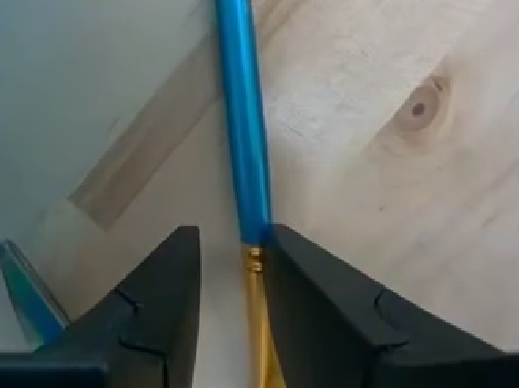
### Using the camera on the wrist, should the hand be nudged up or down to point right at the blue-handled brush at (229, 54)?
up

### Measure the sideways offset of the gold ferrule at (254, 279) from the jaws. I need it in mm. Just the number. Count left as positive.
-5

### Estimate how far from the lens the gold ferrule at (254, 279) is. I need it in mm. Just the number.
113

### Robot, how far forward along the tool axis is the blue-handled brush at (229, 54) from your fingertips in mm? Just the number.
9

